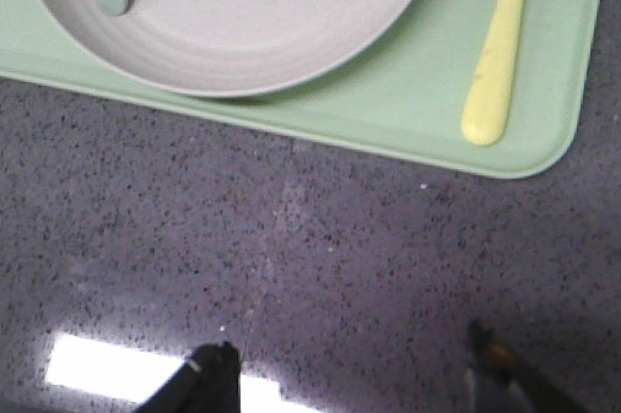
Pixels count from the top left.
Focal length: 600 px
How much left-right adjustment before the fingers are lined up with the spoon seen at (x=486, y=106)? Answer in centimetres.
right 7.2 centimetres
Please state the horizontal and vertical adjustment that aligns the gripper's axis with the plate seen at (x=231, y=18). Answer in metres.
left 0.064 metres; up 0.057 metres
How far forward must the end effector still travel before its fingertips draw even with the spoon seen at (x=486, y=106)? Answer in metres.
0.214 metres
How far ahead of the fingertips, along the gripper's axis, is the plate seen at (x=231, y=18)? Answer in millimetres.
256 millimetres
